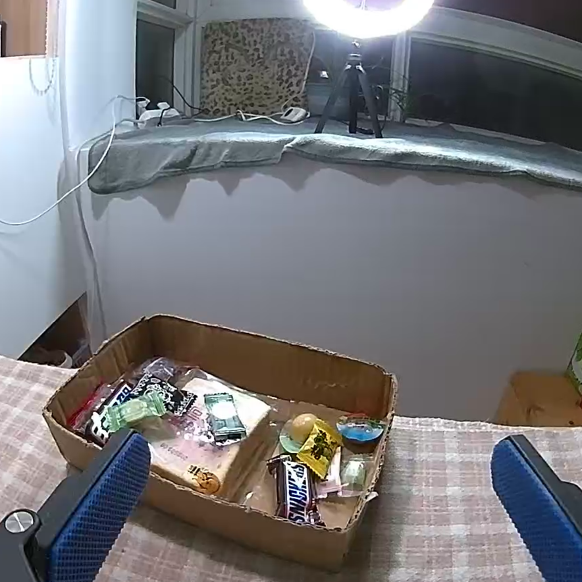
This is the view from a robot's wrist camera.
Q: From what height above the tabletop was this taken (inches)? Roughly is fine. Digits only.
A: 11
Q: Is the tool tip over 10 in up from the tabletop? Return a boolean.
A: False.
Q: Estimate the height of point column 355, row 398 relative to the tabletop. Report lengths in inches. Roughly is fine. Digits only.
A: 1
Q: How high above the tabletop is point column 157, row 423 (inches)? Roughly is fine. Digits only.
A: 2
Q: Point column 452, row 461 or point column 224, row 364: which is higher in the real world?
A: point column 224, row 364
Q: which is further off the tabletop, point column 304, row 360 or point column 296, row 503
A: point column 304, row 360
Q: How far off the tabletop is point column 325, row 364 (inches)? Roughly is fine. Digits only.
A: 2
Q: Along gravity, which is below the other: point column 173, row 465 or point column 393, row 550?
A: point column 393, row 550
